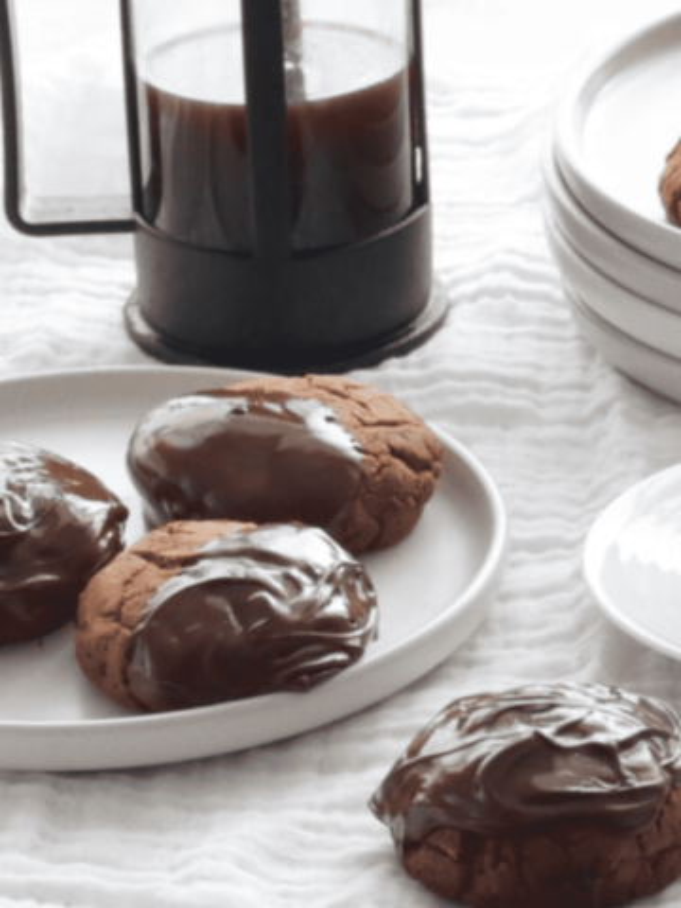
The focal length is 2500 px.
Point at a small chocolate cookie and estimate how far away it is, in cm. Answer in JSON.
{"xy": [290, 458], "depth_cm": 57.0}
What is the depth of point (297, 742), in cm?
53.0
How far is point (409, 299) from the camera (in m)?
0.690
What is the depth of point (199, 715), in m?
0.515
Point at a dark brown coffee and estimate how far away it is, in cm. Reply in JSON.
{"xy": [318, 165], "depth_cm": 65.0}
